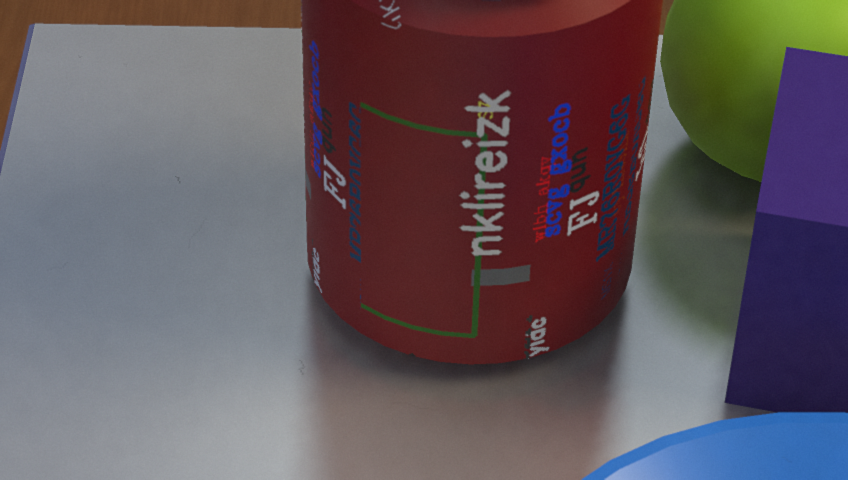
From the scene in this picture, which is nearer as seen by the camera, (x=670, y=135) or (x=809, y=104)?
(x=809, y=104)

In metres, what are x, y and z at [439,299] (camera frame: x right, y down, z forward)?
(0.003, 0.013, 0.466)

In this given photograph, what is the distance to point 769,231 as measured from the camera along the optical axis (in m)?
0.444

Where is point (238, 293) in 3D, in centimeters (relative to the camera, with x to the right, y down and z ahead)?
(-4.3, 1.3, 50.2)

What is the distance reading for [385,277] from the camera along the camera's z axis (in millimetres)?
468

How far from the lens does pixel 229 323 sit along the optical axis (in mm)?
495

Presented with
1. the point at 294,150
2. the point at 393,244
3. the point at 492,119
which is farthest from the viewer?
the point at 294,150

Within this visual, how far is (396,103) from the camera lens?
17.08 inches

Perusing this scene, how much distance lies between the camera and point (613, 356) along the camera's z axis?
49.0 cm

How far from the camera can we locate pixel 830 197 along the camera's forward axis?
444 mm

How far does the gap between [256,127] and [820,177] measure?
160 mm

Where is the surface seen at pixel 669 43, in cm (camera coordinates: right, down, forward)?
(5.9, -4.7, 51.8)

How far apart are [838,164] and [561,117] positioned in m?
0.063

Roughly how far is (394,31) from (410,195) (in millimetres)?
41

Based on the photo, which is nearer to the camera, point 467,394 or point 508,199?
point 508,199

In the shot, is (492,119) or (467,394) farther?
(467,394)

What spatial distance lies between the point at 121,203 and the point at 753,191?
0.156 m

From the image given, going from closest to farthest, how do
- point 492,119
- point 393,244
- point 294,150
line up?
point 492,119
point 393,244
point 294,150

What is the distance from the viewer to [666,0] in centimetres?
193.1

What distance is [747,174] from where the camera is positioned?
52.0 centimetres

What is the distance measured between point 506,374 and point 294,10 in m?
1.450

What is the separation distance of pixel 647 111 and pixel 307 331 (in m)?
0.094

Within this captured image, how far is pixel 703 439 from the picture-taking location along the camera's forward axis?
17.39 inches
